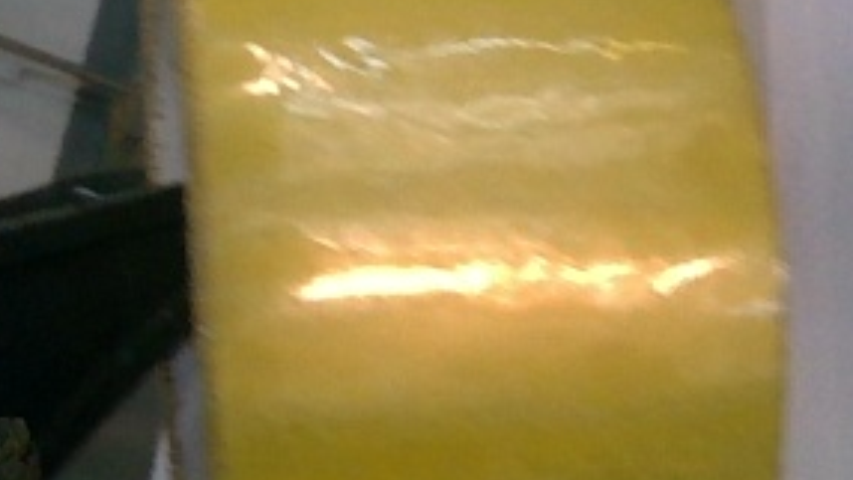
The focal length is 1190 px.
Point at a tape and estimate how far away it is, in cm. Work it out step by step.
Location: (475, 448)
Edge pixels: (196, 298), (779, 263)
Apparent span = sqrt((779 - 196)^2 + (298 - 263)^2) = 584 px
True span: about 5.1 cm
Depth = focal length * true span / apparent span = 1190 * 5.1 / 584 = 10.4 cm
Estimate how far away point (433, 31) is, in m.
0.105
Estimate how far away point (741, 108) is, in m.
0.108
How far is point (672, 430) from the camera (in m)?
0.103
